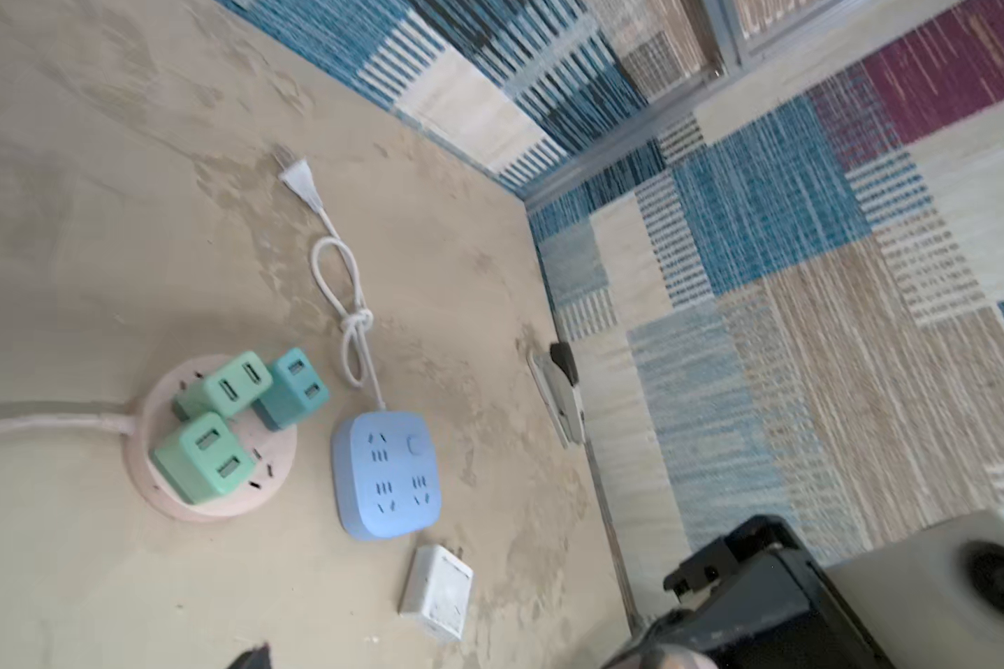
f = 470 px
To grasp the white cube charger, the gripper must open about 5.8 cm.
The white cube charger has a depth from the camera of 40.0 cm.
